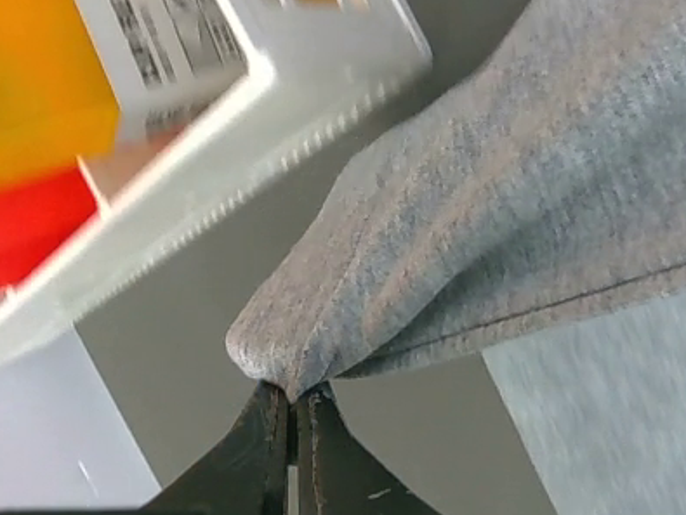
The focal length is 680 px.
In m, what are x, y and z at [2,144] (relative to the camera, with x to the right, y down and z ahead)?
(-0.086, -0.029, 0.167)

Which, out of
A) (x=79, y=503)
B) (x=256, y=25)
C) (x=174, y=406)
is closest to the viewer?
(x=256, y=25)

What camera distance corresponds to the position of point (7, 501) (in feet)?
1.30

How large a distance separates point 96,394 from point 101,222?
0.24 metres

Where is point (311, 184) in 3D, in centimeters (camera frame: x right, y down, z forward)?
(-1.3, -2.9, 28.0)

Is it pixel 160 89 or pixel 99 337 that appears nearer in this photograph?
pixel 160 89

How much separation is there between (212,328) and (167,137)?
149mm

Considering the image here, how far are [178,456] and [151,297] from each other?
100 millimetres

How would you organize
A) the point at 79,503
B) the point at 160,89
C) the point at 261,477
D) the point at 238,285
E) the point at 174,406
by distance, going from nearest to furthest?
the point at 261,477 < the point at 160,89 < the point at 238,285 < the point at 174,406 < the point at 79,503

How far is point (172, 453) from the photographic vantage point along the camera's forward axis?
0.39m

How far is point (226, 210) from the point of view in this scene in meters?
0.31

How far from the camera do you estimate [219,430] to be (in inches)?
14.06

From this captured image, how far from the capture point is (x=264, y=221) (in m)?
0.30

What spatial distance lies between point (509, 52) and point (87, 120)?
0.12 meters

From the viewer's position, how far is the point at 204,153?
0.652ft

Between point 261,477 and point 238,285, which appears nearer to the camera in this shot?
point 261,477

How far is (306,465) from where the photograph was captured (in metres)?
0.09

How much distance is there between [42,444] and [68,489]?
0.04 metres

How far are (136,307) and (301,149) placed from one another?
15.4 centimetres

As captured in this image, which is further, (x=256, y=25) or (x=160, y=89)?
(x=160, y=89)

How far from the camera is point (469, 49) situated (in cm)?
23.0

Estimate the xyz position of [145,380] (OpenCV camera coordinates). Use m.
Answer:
(-0.115, 0.071, 0.383)

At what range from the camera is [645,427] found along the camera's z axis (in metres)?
0.23
